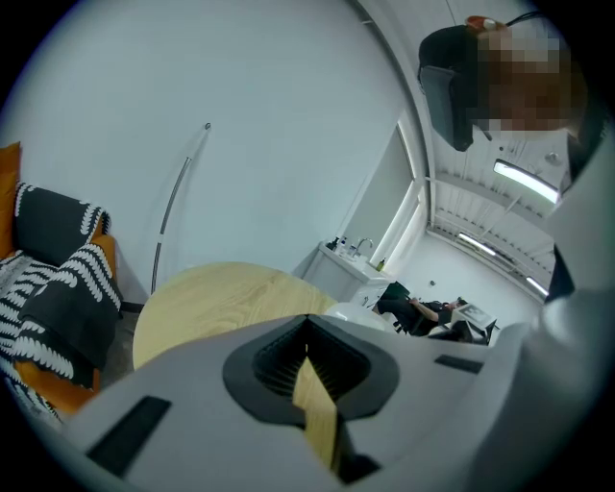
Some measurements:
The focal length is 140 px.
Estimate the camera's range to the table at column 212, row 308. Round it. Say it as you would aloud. Twenty-five centimetres
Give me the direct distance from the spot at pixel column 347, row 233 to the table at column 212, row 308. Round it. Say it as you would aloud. One hundred thirty-nine centimetres
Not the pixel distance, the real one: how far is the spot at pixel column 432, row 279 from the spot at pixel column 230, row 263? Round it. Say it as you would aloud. Five hundred three centimetres
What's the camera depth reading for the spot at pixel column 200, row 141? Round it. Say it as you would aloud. Forty-four centimetres
